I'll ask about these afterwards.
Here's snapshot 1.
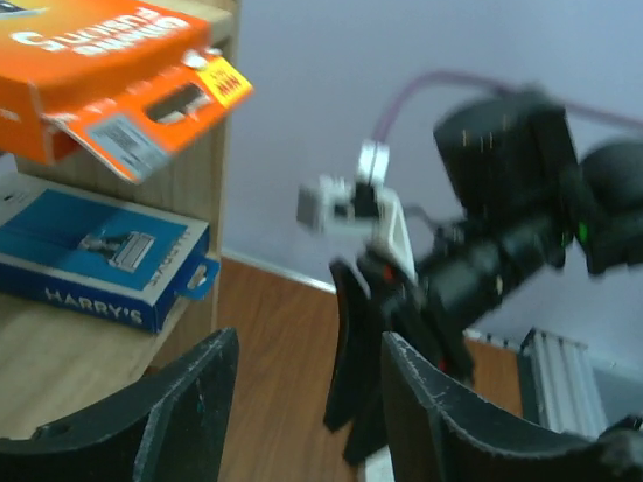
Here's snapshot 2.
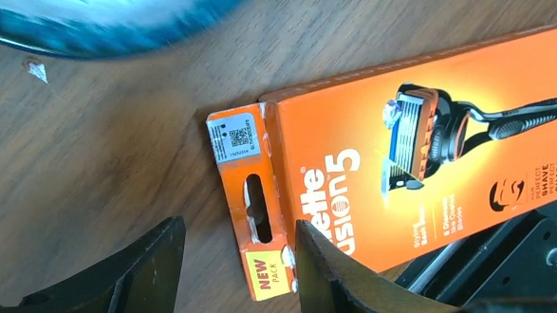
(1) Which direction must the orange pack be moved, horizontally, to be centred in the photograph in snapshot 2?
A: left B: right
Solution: A
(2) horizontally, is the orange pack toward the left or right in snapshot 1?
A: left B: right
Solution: A
